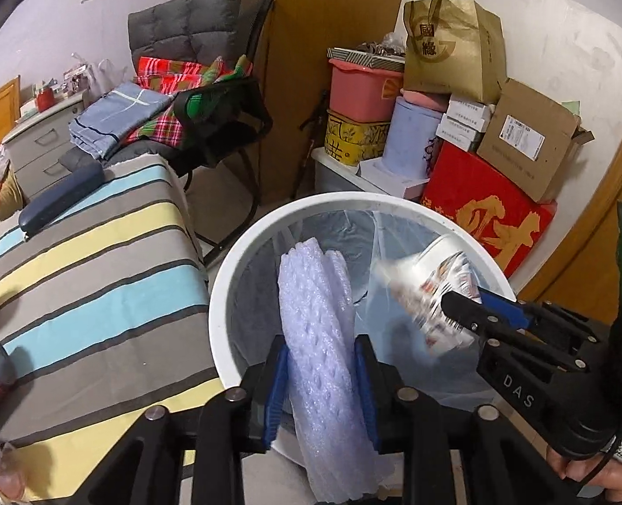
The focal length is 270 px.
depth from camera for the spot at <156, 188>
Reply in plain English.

It's about 27.9 centimetres away.

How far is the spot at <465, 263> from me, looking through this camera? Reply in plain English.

It's roughly 17.1 centimetres from the lens.

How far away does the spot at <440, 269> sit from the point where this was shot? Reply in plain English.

Its depth is about 17.6 centimetres.

